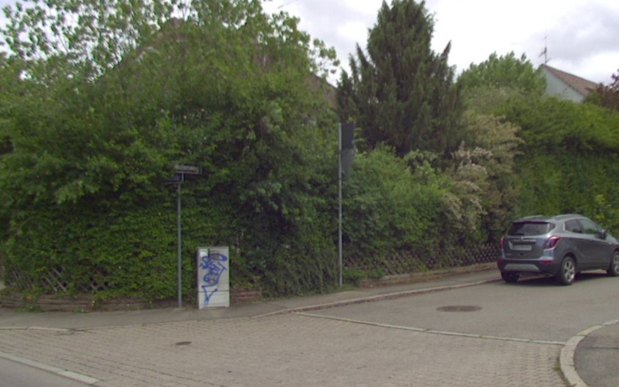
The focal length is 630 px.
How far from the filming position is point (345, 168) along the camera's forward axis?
14.1 metres

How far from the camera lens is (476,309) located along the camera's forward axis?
1165 centimetres

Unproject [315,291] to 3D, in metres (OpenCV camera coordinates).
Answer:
(0.14, 2.07, 13.69)

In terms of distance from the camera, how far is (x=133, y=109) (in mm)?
12151

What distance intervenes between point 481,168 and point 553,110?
21.3ft

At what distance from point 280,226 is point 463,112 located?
8554mm

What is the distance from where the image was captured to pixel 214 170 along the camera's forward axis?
1245cm

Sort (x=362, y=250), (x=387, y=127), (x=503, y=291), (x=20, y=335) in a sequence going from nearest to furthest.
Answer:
(x=20, y=335) < (x=503, y=291) < (x=362, y=250) < (x=387, y=127)

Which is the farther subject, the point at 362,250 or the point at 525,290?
the point at 362,250

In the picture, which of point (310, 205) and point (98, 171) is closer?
point (98, 171)

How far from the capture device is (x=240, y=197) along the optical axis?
12869 mm

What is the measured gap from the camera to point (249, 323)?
11059mm

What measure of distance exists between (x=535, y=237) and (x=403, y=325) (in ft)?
19.4

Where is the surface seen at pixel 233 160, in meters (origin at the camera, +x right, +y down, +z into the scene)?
(-1.54, -0.66, 13.15)

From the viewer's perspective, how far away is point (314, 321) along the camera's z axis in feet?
36.2

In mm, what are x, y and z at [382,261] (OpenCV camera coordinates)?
(1782, 1630, 15383)

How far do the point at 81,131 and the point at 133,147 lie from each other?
1.07 metres

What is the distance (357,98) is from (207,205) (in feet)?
26.5

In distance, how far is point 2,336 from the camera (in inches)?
413

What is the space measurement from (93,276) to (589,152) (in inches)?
687

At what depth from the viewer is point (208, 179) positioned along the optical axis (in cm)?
1273

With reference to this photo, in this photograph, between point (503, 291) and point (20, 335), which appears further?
point (503, 291)

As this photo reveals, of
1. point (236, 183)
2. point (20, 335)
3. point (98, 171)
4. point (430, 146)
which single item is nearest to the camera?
point (20, 335)
